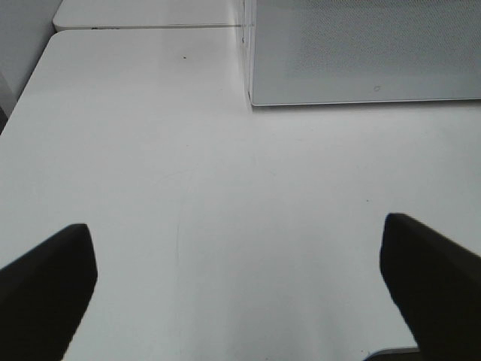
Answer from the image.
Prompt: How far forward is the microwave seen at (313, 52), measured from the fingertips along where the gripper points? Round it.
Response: 40 centimeters

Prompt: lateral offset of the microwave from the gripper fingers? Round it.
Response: 10 centimeters to the right

